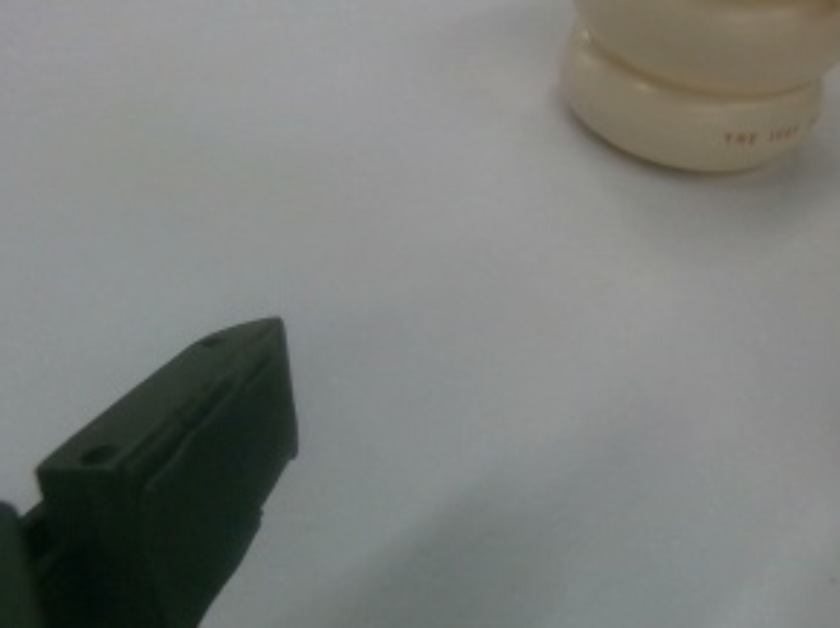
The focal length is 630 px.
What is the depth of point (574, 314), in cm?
18.3
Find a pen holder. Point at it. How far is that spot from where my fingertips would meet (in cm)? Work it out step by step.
Where the fingertips would meet: at (567, 346), depth ≈ 11.4 cm
Pen holder: at (711, 36), depth ≈ 19.1 cm
Forward = object depth - fingertip depth = 19.1 - 11.4 = 7.7 cm
Right of the fingertips ≈ 5.1 cm
Down from the fingertips ≈ -8.9 cm
Straight-line distance = √(forward² + right² + down²) = √(7.7² + 5.1² + (-8.9)²) = 12.8 cm
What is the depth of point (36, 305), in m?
0.167
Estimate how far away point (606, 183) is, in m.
0.226
